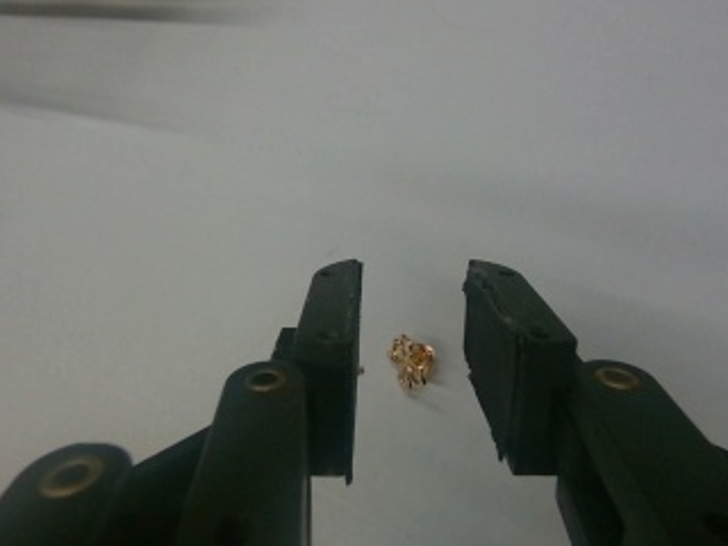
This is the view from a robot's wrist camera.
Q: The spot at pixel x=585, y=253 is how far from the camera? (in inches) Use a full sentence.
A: Relative to the camera, the spot at pixel x=585, y=253 sits at a depth of 6.4 inches.
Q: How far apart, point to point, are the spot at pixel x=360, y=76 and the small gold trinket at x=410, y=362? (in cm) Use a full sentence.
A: In the real scene, the spot at pixel x=360, y=76 and the small gold trinket at x=410, y=362 are separated by 13.3 centimeters, point to point.
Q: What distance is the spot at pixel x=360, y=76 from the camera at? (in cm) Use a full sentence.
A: The distance from the camera to the spot at pixel x=360, y=76 is 22.1 centimeters.
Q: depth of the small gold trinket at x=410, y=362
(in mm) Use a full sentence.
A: The small gold trinket at x=410, y=362 has a depth from the camera of 162 millimeters.
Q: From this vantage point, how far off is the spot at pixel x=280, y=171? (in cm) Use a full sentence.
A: The distance between the lens and the spot at pixel x=280, y=171 is 21.5 centimeters.
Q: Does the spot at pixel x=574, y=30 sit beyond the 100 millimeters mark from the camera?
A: yes
